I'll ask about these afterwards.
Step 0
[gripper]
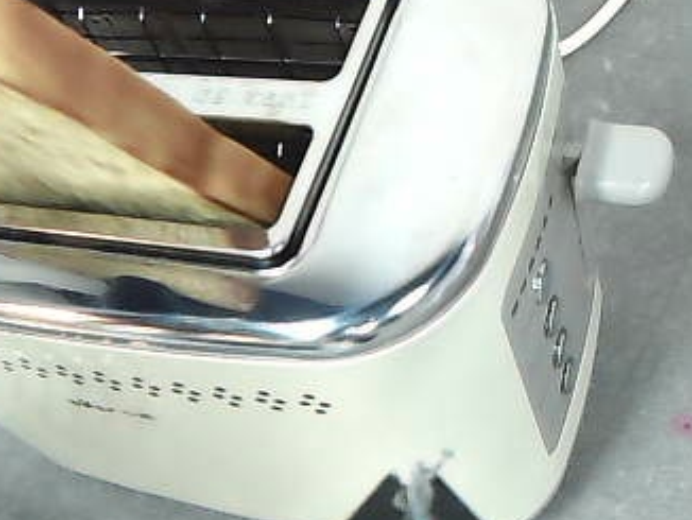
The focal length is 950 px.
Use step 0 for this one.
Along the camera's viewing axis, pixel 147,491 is 41.8 centimetres out.
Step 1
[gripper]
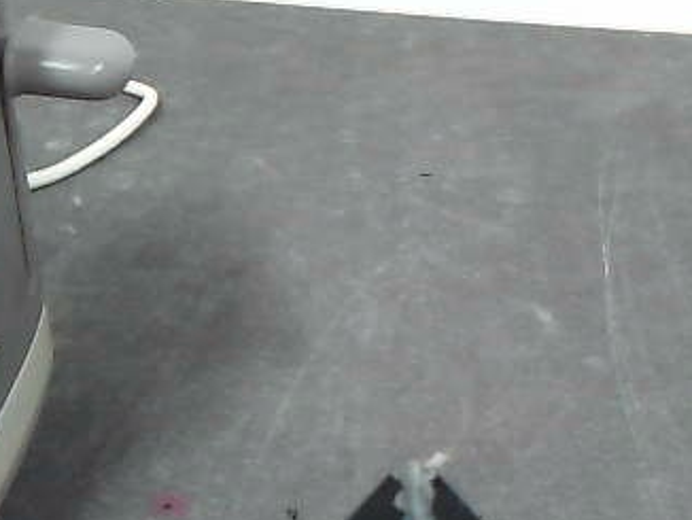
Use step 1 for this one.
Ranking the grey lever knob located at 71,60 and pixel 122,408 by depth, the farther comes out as pixel 122,408.
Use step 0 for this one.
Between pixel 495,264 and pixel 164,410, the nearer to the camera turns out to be pixel 495,264.
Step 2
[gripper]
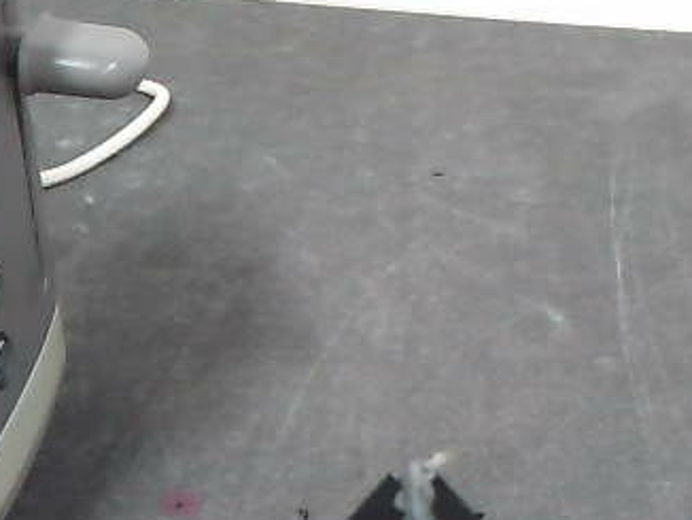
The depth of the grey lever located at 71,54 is 25.0 centimetres.
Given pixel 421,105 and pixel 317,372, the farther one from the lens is pixel 421,105.
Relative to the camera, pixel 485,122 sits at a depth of 57.4 centimetres.
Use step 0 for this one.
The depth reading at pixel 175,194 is 25.0 centimetres.
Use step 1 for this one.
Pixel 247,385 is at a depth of 34.9 centimetres.
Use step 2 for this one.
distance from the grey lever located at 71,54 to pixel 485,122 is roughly 35.9 centimetres
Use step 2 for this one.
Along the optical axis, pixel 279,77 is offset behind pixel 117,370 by 26.4 centimetres.
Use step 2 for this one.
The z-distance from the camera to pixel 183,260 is 42.0 centimetres.
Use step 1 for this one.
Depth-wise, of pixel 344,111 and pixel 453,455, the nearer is pixel 453,455.
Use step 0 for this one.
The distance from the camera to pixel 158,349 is 26.2 centimetres.
